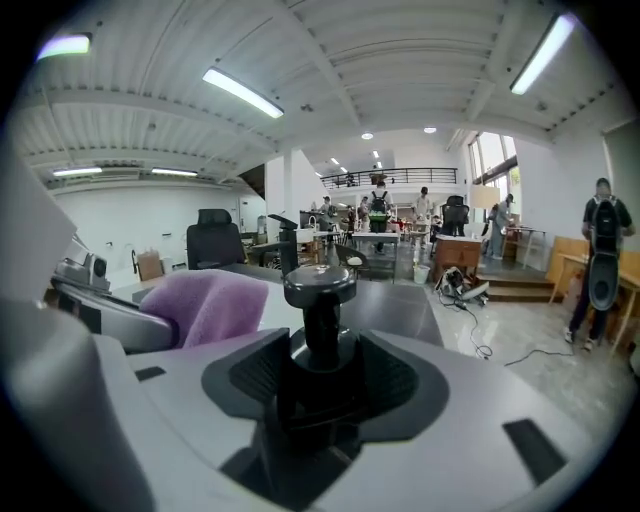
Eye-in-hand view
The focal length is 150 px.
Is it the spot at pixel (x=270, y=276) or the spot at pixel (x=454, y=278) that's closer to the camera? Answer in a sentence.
The spot at pixel (x=270, y=276) is nearer the lens.
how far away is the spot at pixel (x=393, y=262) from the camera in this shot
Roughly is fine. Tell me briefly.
236 cm or so.
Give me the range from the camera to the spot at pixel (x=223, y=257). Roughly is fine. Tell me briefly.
Approximately 127 cm.
